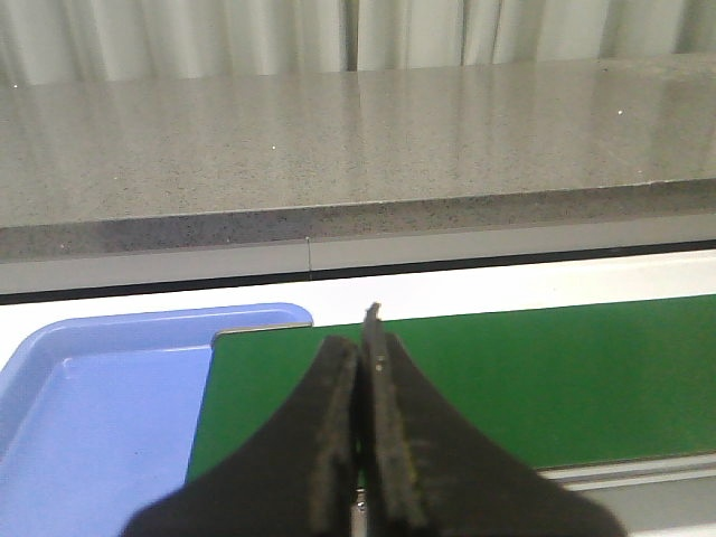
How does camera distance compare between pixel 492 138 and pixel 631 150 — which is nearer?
pixel 631 150

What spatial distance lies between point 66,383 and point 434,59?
968mm

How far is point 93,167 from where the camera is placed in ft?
2.285

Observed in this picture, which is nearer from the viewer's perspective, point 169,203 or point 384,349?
point 384,349

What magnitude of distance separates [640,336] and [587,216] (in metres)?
0.229

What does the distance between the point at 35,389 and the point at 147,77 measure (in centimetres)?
79.4

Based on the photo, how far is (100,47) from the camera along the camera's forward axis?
1.060 m

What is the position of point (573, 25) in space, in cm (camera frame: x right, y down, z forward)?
(46.2, -47.1, 119.4)

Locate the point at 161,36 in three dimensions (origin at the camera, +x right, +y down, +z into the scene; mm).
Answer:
(-380, -399, 1065)

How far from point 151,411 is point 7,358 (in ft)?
0.574

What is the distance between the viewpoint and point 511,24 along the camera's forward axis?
1.179 m

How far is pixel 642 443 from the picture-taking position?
13.20 inches

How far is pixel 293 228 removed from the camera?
596mm

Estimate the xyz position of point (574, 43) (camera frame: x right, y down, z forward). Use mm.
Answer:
(473, -440, 1214)

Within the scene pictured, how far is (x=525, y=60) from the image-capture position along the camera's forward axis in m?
1.197

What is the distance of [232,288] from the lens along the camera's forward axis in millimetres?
619

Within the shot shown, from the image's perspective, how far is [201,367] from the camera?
504 millimetres

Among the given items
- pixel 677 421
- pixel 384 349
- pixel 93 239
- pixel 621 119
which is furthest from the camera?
pixel 621 119

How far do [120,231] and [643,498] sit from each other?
515mm

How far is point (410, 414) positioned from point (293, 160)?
64.4 cm

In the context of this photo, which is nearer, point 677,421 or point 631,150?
point 677,421

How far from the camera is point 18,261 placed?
1.922 feet

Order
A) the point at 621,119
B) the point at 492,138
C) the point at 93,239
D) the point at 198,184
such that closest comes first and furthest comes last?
the point at 93,239 → the point at 198,184 → the point at 492,138 → the point at 621,119
